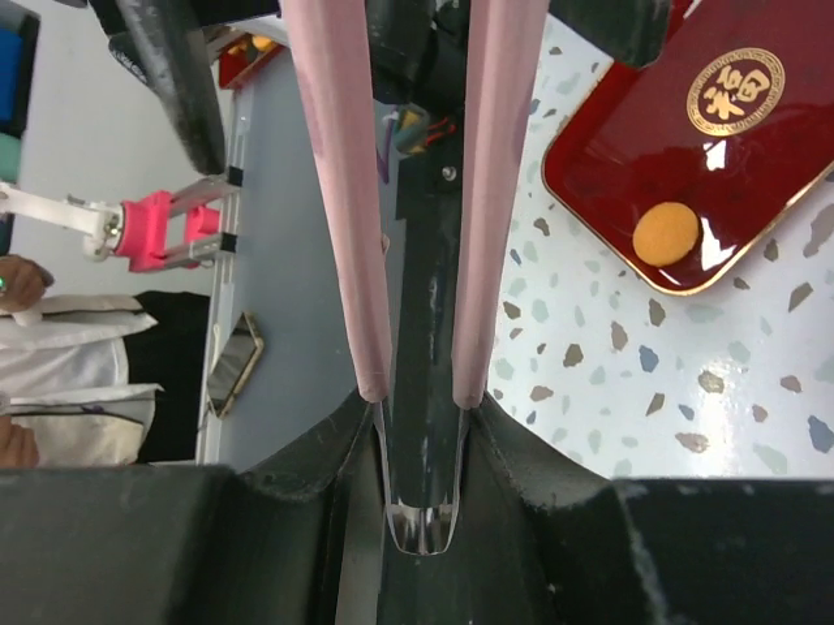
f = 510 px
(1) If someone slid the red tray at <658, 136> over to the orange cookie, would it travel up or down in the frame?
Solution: Down
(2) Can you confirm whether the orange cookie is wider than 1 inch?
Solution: Yes
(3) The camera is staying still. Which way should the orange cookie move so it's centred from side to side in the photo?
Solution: Left
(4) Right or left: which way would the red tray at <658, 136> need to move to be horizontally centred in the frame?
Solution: Left
